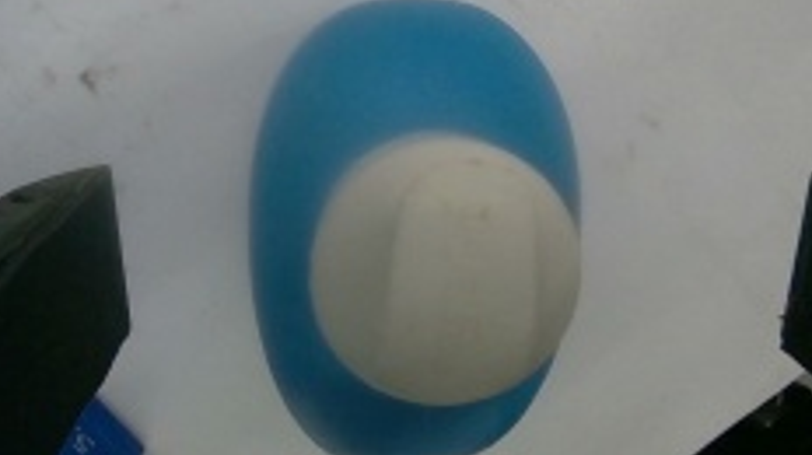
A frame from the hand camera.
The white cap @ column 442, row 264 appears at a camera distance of 0.083 m.
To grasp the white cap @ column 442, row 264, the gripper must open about 0.031 m.
